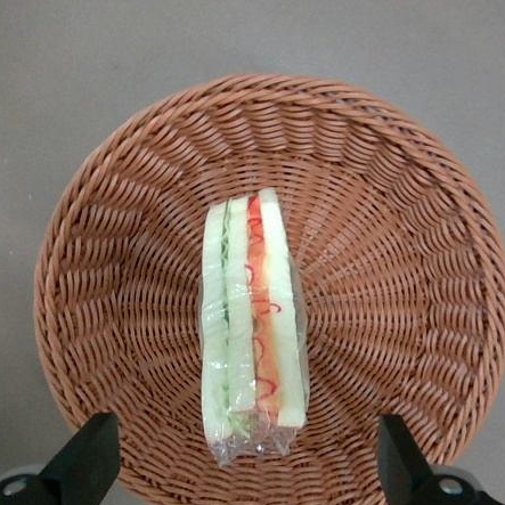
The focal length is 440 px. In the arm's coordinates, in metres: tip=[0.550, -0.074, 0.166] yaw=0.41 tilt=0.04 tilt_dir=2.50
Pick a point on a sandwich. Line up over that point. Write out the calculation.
Sandwich: at (253, 331)
Where the gripper would land: (260, 379)
Gap right in the picture ≈ -0.004 m
Gap up in the picture ≈ 0.019 m
Picture right, in the arm's axes = (cos(yaw), sin(yaw)) = (cos(0.41), sin(0.41)) = (0.917, 0.399)
Picture up, in the arm's axes = (-sin(yaw), cos(yaw)) = (-0.399, 0.917)
Move = gap right × picture right + gap up × picture up = -0.004 × (0.917, 0.399) + 0.019 × (-0.399, 0.917) = (-0.011, 0.016) m
Target = tip + move = (0.550, -0.074) + (-0.011, 0.016) = (0.539, -0.058) m
Distance to move = √((-0.011)² + 0.016²) = 0.019 m
Lined up to begin with (within 0.02 m)? 0.019 < 0.02, so yes
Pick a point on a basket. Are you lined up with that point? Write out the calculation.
Basket: at (122, 274)
Where the gripper would land: (260, 379)
Gap right in the picture ≈ -0.104 m
Gap up in the picture ≈ 0.037 m
Picture right, in the arm's axes = (cos(yaw), sin(yaw)) = (cos(0.41), sin(0.41)) = (0.917, 0.399)
Picture up, in the arm's axes = (-sin(yaw), cos(yaw)) = (-0.399, 0.917)
Move = gap right × picture right + gap up × picture up = -0.104 × (0.917, 0.399) + 0.037 × (-0.399, 0.917) = (-0.110, -0.008) m
Target = tip + move = (0.550, -0.074) + (-0.110, -0.008) = (0.440, -0.082) m
Distance to move = √((-0.110)² + (-0.008)²) = 0.110 m
Lined up (within 0.02 m)? 0.110 ≥ 0.02, so no
